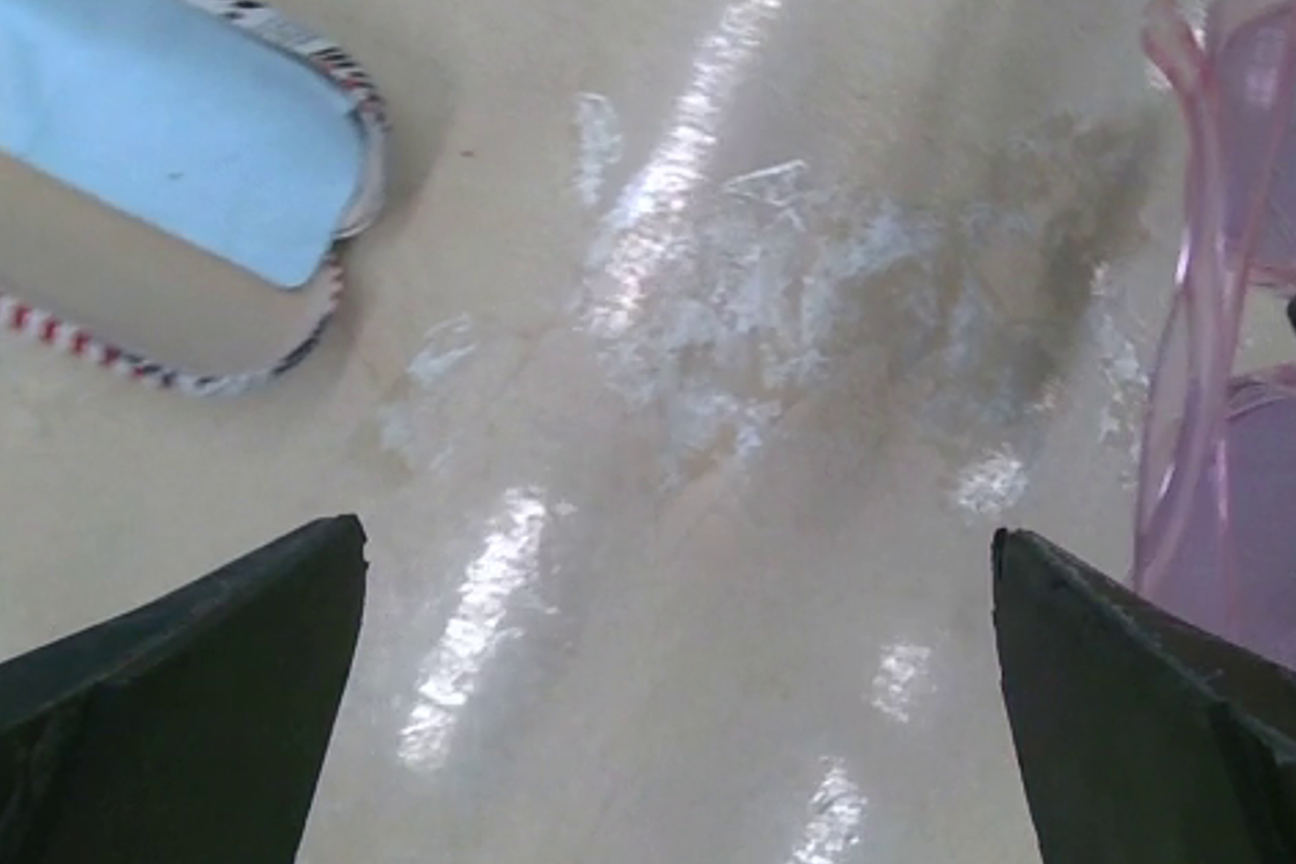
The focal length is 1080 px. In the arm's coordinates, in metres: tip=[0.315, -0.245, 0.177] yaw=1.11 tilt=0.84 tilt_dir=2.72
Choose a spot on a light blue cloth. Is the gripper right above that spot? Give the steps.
Light blue cloth: pixel (70, 64)
Spot straight below the gripper: (720, 449)
Gap right in the image ≈ -0.179 m
Gap up in the image ≈ 0.107 m
Image right, in the arm's axes = (cos(yaw), sin(yaw)) = (cos(1.11), sin(1.11)) = (0.445, 0.896)
Image up, in the arm's axes = (-sin(yaw), cos(yaw)) = (-0.896, 0.445)
Move = gap right · image right + gap up · image up = -0.179 · (0.445, 0.896) + 0.107 · (-0.896, 0.445) = (-0.176, -0.113) m
Goal = tip + move = (0.315, -0.245) + (-0.176, -0.113) = (0.139, -0.358) m
Length of the move = √((-0.176)² + (-0.113)²) = 0.209 m
Lined up (within 0.02 m)? 0.209 ≥ 0.02, so no
